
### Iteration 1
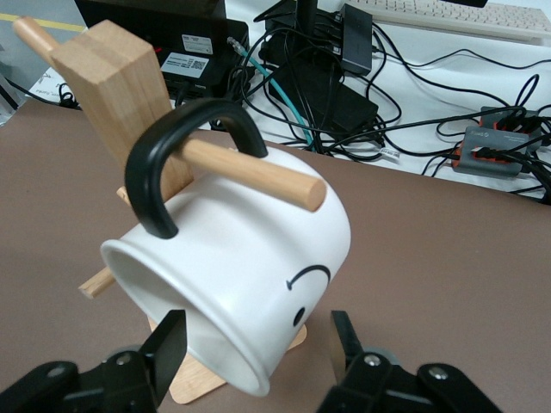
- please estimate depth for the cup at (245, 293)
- Approximately 125 mm.
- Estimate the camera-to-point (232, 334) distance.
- Approximately 118 mm.
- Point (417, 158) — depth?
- Approximately 543 mm.
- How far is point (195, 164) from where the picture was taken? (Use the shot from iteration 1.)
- Approximately 120 mm.
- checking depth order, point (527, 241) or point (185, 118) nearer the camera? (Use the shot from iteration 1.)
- Point (185, 118).

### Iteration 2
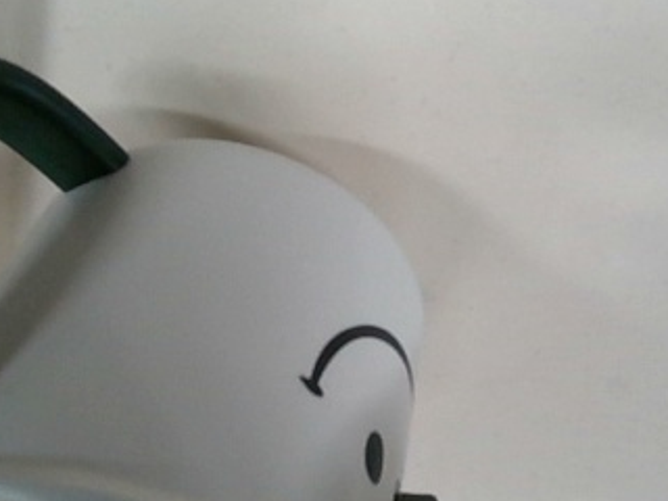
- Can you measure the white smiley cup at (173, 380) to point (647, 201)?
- Approximately 127 mm.
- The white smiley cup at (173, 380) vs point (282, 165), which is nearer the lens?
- The white smiley cup at (173, 380).
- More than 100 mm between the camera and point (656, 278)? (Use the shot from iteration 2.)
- Yes.
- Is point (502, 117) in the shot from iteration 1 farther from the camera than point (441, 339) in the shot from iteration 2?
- Yes.
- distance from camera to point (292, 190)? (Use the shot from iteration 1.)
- Approximately 95 mm.
